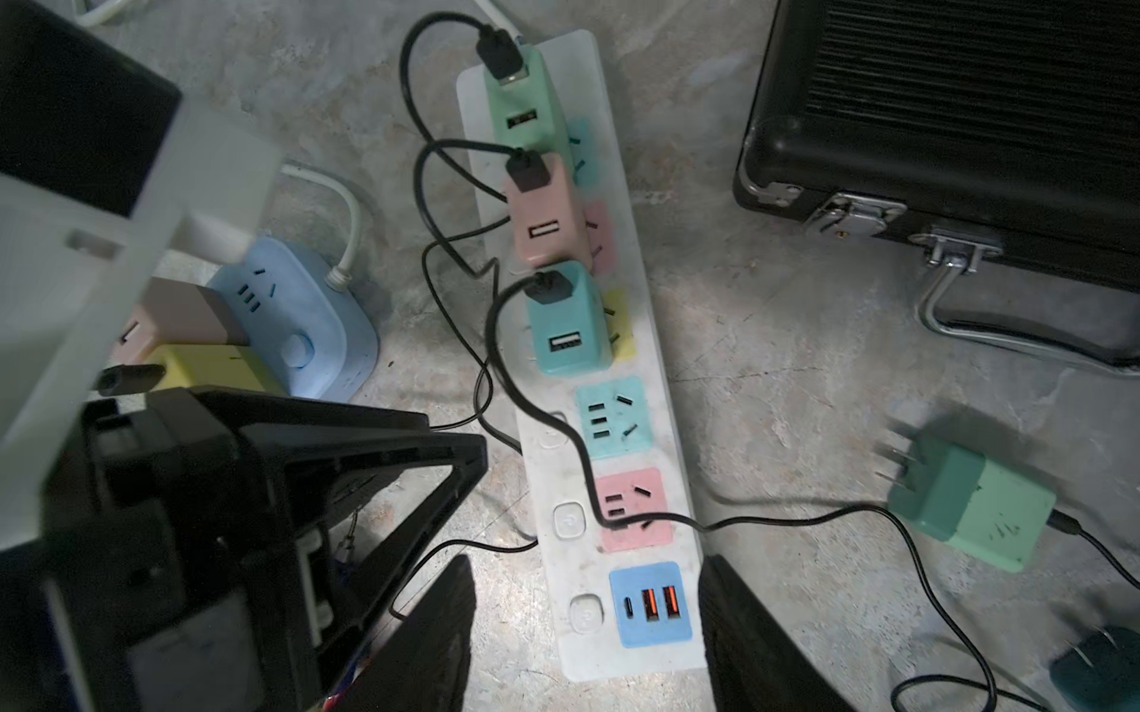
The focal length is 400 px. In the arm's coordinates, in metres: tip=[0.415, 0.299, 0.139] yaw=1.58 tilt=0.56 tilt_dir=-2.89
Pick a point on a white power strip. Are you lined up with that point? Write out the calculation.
White power strip: pixel (558, 474)
Where the gripper would land: (612, 481)
Gap right in the image ≈ -0.026 m
Gap up in the image ≈ 0.002 m
Image right, in the arm's axes = (cos(yaw), sin(yaw)) = (cos(1.58), sin(1.58)) = (-0.009, 1.000)
Image up, in the arm's axes = (-sin(yaw), cos(yaw)) = (-1.000, -0.009)
Move = gap right × image right + gap up × image up = -0.026 × (-0.009, 1.000) + 0.002 × (-1.000, -0.009) = (-0.002, -0.026) m
Goal = tip + move = (0.415, 0.299) + (-0.002, -0.026) = (0.413, 0.273) m
Distance to move = √((-0.002)² + (-0.026)²) = 0.026 m
Lined up (within 0.02 m)? 0.026 ≥ 0.02, so no
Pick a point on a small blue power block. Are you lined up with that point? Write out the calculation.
Small blue power block: pixel (307, 321)
Where the gripper would land: (612, 481)
Gap right in the image ≈ -0.170 m
Gap up in the image ≈ 0.075 m
Image right, in the arm's axes = (cos(yaw), sin(yaw)) = (cos(1.58), sin(1.58)) = (-0.009, 1.000)
Image up, in the arm's axes = (-sin(yaw), cos(yaw)) = (-1.000, -0.009)
Move = gap right × image right + gap up × image up = -0.170 × (-0.009, 1.000) + 0.075 × (-1.000, -0.009) = (-0.073, -0.171) m
Goal = tip + move = (0.415, 0.299) + (-0.073, -0.171) = (0.342, 0.128) m
Distance to move = √((-0.073)² + (-0.171)²) = 0.186 m
Lined up (within 0.02 m)? 0.186 ≥ 0.02, so no
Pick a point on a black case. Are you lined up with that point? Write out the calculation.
Black case: pixel (956, 123)
Where the gripper would land: (612, 481)
Gap right in the image ≈ 0.131 m
Gap up in the image ≈ 0.137 m
Image right, in the arm's axes = (cos(yaw), sin(yaw)) = (cos(1.58), sin(1.58)) = (-0.009, 1.000)
Image up, in the arm's axes = (-sin(yaw), cos(yaw)) = (-1.000, -0.009)
Move = gap right × image right + gap up × image up = 0.131 × (-0.009, 1.000) + 0.137 × (-1.000, -0.009) = (-0.138, 0.130) m
Goal = tip + move = (0.415, 0.299) + (-0.138, 0.130) = (0.277, 0.429) m
Distance to move = √((-0.138)² + 0.130²) = 0.190 m
Lined up (within 0.02 m)? 0.190 ≥ 0.02, so no
